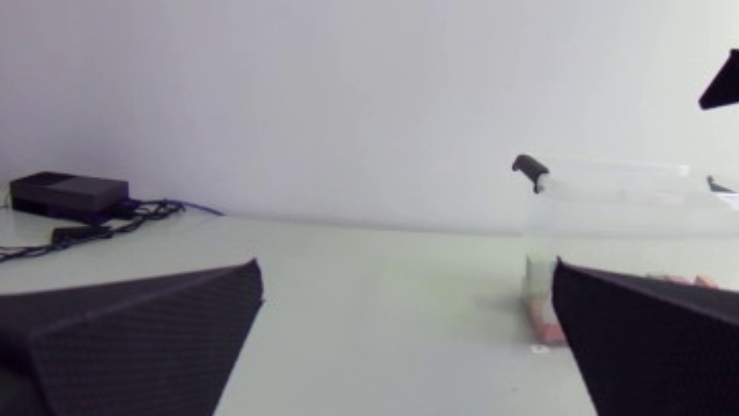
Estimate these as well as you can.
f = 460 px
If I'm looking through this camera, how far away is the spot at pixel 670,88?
28.2 in
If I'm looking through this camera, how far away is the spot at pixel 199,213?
33.0 in
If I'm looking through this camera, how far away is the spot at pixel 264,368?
15.8 in
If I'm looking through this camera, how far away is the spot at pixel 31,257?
21.5 in
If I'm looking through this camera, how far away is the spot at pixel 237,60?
30.2 in
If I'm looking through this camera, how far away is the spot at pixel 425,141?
30.8 in
